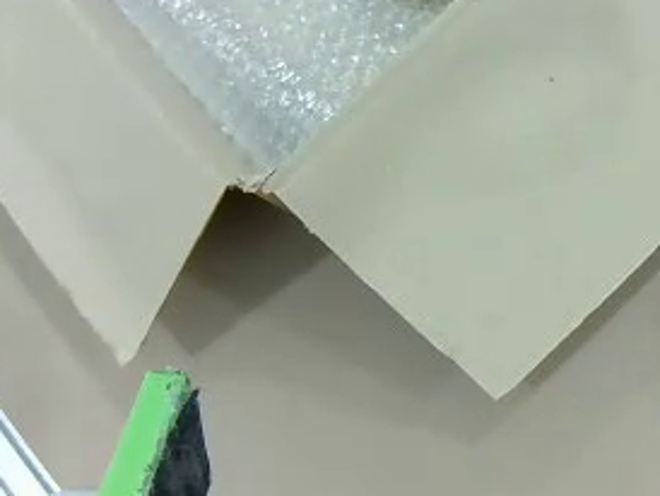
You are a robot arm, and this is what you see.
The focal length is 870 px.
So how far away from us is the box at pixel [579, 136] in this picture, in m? 0.313
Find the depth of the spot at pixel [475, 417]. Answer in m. 0.376
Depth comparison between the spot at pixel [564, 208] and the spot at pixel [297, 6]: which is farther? spot at pixel [297, 6]
